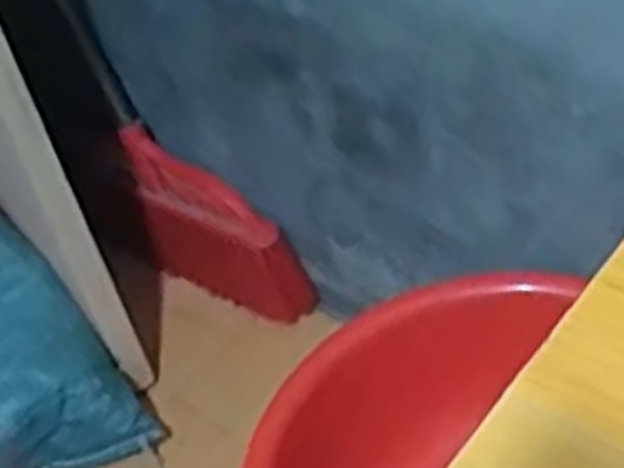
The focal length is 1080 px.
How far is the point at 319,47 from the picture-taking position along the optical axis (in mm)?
838

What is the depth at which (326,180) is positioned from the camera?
940 mm

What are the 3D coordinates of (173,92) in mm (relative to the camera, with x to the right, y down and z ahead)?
(-127, -131, 1032)

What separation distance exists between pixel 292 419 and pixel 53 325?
0.318 m

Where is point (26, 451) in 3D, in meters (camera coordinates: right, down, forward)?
(-0.244, 0.188, 0.976)

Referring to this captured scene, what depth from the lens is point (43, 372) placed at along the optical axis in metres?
0.967

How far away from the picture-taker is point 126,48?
3.364 feet

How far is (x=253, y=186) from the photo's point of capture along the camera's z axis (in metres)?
1.033

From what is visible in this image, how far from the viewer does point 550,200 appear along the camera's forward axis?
0.756 m

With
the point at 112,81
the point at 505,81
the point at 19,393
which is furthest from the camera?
the point at 112,81

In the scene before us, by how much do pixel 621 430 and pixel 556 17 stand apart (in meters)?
0.352

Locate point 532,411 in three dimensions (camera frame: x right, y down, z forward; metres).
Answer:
(0.076, 0.062, 0.370)

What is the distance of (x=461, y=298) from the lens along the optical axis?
0.750 metres

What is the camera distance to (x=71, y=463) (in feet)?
3.281

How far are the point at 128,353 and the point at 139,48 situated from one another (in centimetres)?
27.7

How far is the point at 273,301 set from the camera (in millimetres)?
1053

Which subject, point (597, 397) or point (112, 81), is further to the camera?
point (112, 81)

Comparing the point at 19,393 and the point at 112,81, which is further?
the point at 112,81

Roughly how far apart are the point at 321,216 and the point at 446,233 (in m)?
0.144

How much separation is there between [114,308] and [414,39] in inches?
15.30

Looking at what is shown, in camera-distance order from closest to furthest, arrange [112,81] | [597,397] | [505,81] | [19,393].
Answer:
[597,397] → [505,81] → [19,393] → [112,81]

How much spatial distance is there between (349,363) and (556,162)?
0.199 m
